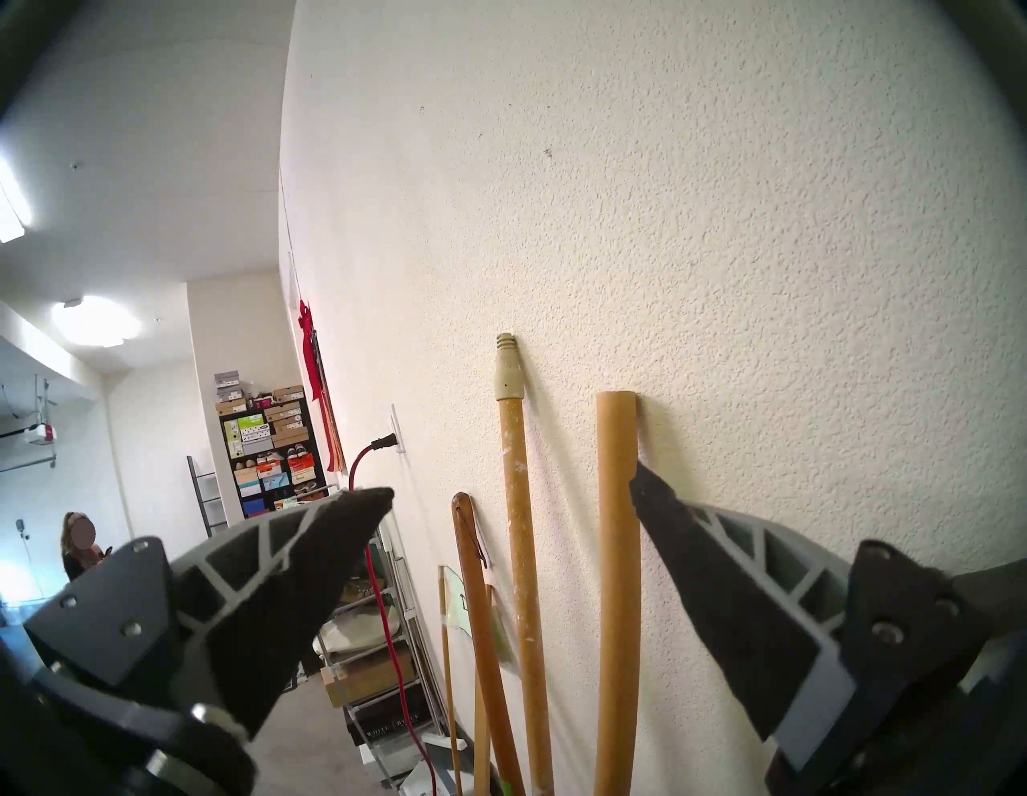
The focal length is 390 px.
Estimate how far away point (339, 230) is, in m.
1.055
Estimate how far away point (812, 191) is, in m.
0.169
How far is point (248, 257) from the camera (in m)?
3.379
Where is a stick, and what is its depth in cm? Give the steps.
Location: (615, 407)
Endpoints: (601, 593), (640, 593)
Size in pixels = 640 - 601 = 39 px
True size ≈ 2.8 cm
Distance = focal length * true size / size in pixels = 390 * 2.8 / 39 = 28.0 cm
